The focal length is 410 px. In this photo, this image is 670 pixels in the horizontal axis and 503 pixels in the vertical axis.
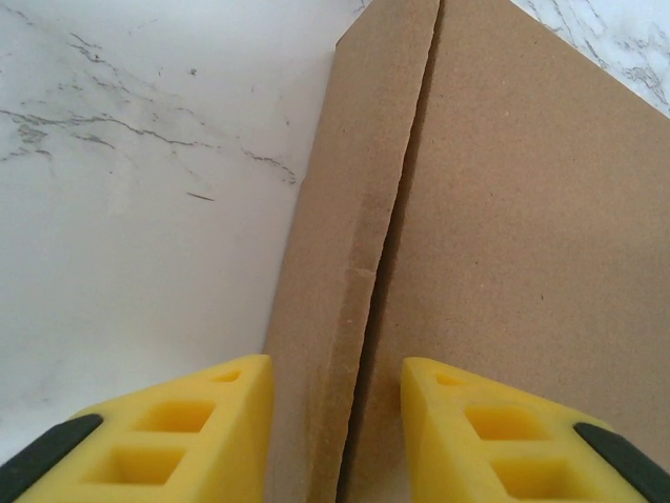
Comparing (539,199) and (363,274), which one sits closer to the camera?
(363,274)

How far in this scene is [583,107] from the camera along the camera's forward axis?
11.9 centimetres

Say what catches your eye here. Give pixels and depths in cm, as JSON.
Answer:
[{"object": "main panel", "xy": [526, 232], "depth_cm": 10.9}]

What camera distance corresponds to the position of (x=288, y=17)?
0.134 meters

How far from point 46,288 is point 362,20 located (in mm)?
113

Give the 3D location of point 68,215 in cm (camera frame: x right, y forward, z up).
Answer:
(-6.9, 10.6, 0.9)

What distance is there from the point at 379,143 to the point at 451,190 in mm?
22

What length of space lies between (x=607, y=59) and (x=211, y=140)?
0.213 meters

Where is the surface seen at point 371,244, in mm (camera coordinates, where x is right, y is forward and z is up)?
(8, 88, 1)

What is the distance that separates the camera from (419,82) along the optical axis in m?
0.094

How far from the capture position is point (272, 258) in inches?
5.16

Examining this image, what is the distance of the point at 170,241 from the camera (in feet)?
0.385

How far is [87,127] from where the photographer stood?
0.355 ft

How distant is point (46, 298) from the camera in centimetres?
10.4

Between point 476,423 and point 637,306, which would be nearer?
point 476,423

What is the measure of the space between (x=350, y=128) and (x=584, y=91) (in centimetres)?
7.3

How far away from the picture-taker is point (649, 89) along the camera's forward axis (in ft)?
0.760

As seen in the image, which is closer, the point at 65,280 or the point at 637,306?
the point at 65,280
